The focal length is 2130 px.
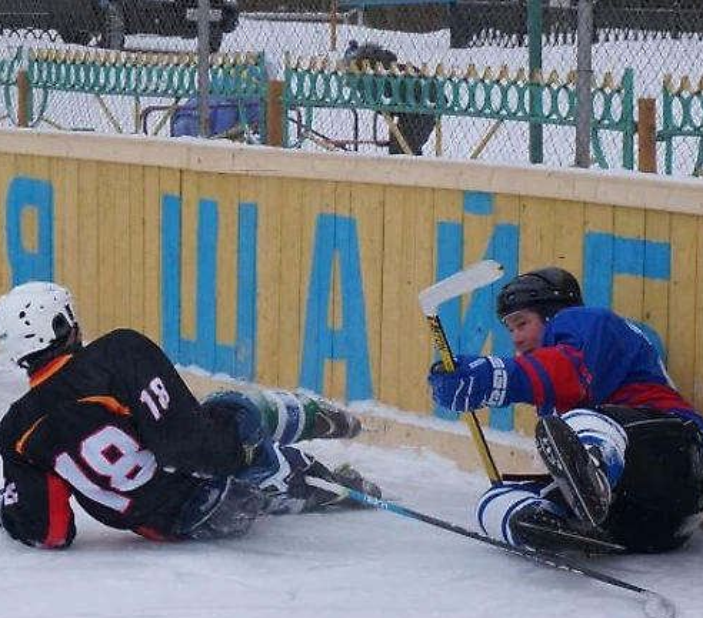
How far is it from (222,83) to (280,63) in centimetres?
101

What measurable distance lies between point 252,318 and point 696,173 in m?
2.86

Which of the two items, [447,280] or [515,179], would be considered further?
[515,179]

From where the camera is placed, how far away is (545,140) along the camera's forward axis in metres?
10.7

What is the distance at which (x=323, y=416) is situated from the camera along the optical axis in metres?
6.67

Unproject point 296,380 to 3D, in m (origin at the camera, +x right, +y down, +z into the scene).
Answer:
(-0.20, 0.26, 7.75)

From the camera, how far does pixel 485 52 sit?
12.0 metres

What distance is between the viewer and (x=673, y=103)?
1001 cm

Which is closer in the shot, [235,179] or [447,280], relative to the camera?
[447,280]

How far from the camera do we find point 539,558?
19.0ft

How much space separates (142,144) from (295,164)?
95 centimetres

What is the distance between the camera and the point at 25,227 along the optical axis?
912 centimetres

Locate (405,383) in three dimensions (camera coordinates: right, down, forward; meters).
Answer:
(0.18, 0.26, 7.34)

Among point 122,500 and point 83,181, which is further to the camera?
point 83,181

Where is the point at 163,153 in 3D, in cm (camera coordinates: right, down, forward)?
(-74, -61, 833)

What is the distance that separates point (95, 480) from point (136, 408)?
233 millimetres

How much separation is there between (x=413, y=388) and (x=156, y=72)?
5523mm

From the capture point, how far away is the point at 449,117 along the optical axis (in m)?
11.3

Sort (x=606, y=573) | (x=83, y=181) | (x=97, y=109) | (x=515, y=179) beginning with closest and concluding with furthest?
(x=606, y=573), (x=515, y=179), (x=83, y=181), (x=97, y=109)

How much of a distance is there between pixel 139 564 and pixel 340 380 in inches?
71.7

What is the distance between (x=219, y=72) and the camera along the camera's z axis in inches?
475

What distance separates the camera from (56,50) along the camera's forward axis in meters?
13.3

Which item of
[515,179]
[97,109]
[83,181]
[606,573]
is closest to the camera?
[606,573]
